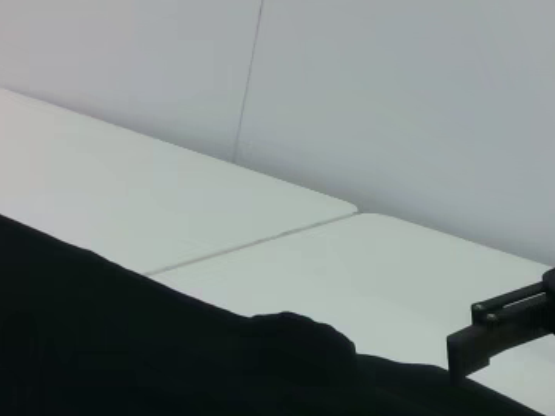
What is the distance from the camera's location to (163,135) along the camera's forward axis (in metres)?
1.122

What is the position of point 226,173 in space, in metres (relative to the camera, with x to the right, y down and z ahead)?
(-0.055, -0.037, 1.018)

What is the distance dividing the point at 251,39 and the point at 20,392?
667 mm

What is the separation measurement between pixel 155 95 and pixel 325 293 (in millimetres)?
491

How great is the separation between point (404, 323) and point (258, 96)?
17.83 inches

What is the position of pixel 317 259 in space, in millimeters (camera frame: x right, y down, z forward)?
(34, 43, 788)

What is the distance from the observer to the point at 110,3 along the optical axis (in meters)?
1.122

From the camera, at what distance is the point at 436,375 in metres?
0.577

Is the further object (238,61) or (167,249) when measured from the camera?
(238,61)

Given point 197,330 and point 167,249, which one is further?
point 167,249

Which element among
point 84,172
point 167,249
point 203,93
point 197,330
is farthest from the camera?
point 203,93

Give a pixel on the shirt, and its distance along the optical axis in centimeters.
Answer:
[14,402], 44.8 centimeters

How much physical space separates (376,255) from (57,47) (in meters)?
0.535

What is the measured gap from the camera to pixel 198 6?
1079 millimetres

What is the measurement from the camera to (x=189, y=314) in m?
0.593

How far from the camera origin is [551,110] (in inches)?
36.38

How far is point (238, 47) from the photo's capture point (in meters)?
1.067

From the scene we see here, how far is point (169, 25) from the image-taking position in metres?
1.098
